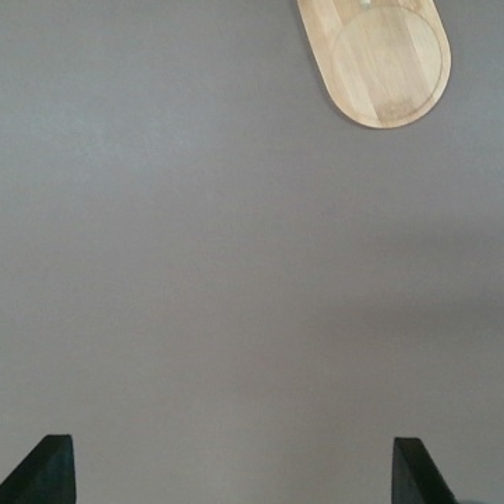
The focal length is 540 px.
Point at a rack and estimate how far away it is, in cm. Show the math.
Position in the image: (381, 56)
Endpoints: (310, 46), (432, 1)
Span in pixels = sqrt((432 - 310)^2 + (46 - 1)^2) = 130 px
Actual span: about 13.7 cm
Distance from the camera = focal length * actual span / span in pixels = 540 * 13.7 / 130 = 56.9 cm
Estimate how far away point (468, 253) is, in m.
0.624
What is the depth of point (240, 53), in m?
0.593
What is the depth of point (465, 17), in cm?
58.1
